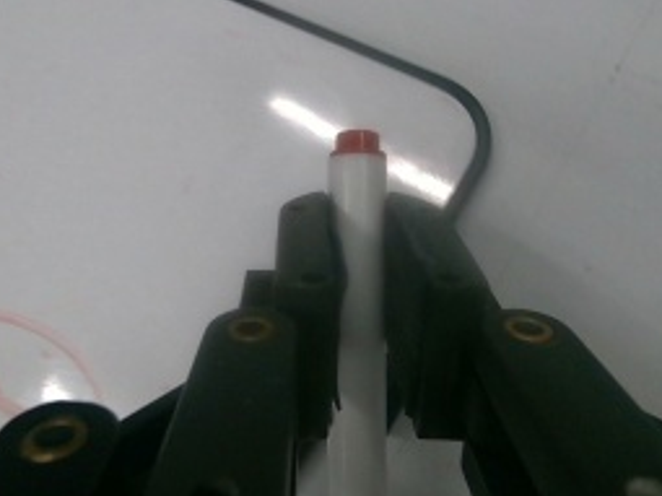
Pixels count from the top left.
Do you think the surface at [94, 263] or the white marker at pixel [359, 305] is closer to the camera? The white marker at pixel [359, 305] is closer.
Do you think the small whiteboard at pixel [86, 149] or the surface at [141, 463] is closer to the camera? The surface at [141, 463] is closer.
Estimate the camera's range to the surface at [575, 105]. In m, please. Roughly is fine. Approximately 0.14 m.
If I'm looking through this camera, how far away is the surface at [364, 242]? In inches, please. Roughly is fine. I'd say 4 in.
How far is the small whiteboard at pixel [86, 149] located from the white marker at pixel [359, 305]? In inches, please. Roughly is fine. Just about 4 in.
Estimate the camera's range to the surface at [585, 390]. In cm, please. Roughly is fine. Its depth is about 6 cm.
